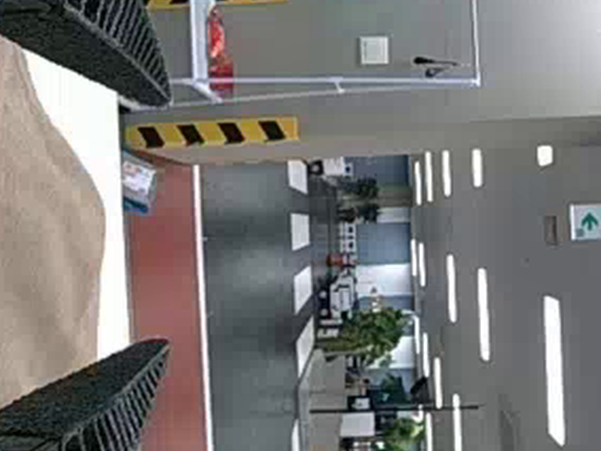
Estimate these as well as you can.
Q: What distance separates the spot at <599, 183> from the spot at <183, 257>? (in feet) Digits only.
A: 9.1
Q: What distance separates the spot at <329, 250> from the spot at <125, 191>? (in feet) Digits only.
A: 26.7
Q: What distance separates the spot at <265, 174> from the spot at <216, 111>? (in feet) Digits only.
A: 10.2
Q: depth check: the spot at <125, 191> vs the spot at <265, 174>, which is farther
A: spot at <265, 174>
Q: How much more remote from the camera is the spot at <329, 250> than the spot at <216, 111>? (in feet) Digits only.
A: 26.0
Q: Identify the one closer to the camera: the spot at <183, 257> or the spot at <468, 195>.
A: spot at <183, 257>
